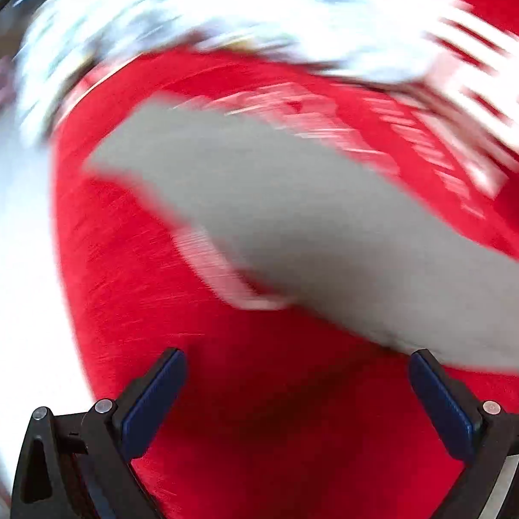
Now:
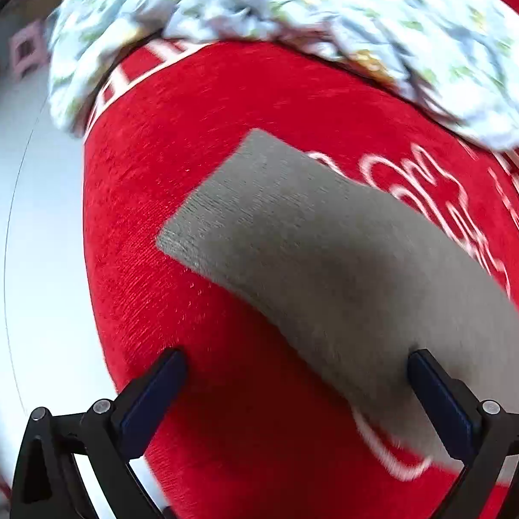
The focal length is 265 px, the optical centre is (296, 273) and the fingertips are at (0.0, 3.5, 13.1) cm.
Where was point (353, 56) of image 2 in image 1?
[227, 43]
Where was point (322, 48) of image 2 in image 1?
[205, 43]
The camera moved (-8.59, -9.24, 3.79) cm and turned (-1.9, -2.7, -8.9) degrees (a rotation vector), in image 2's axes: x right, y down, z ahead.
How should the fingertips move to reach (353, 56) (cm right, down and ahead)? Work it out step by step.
In image 1: (227, 43)
Lens distortion: too large to triangulate
Depth ≈ 17.4 cm
Right of the camera ≈ 5.0 cm
Down from the camera ≈ -19.4 cm
From the fingertips = (right, down, depth) - fingertips = (5.0, -19.4, 17.4) - (0.0, 3.5, 13.1) = (5.0, -22.9, 4.3) cm
Between the fingers? no
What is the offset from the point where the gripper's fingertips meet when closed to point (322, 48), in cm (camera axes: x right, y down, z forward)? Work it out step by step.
In image 1: (205, 43)
Lens distortion: too large to triangulate
Depth ≈ 17.2 cm
Right of the camera ≈ 2.3 cm
Down from the camera ≈ -20.0 cm
From the fingertips = (right, down, depth) - fingertips = (2.3, -20.0, 17.2) - (0.0, 3.5, 13.1) = (2.3, -23.5, 4.1) cm
Between the fingers? no
